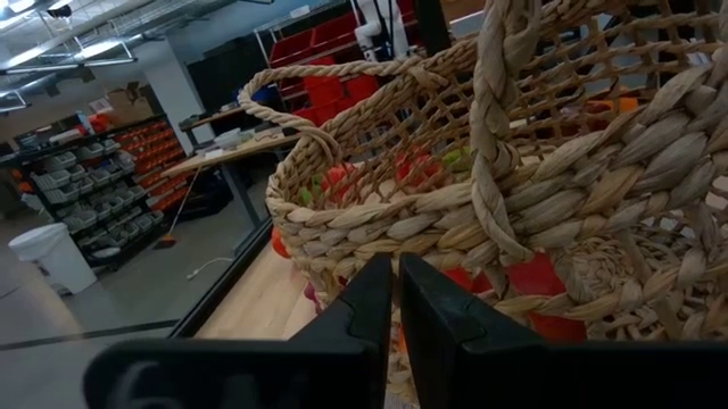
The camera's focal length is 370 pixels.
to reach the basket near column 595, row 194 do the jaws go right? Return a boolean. True
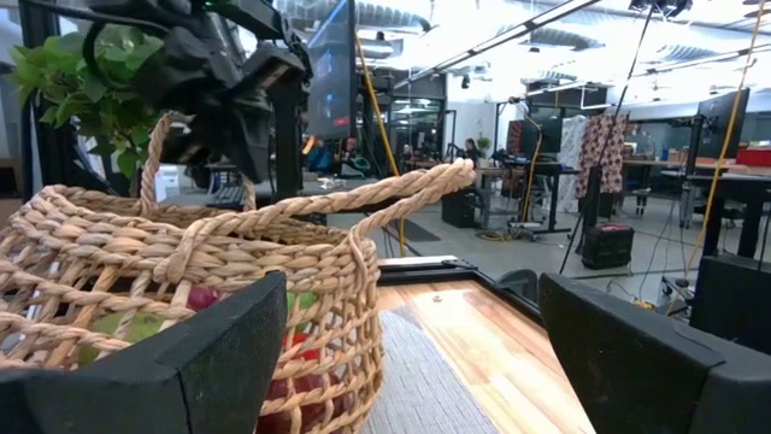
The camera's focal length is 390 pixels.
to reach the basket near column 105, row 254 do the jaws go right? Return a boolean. False
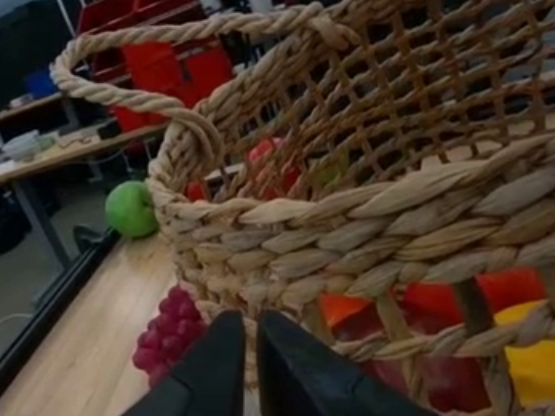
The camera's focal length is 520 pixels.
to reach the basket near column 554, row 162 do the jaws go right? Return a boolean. True
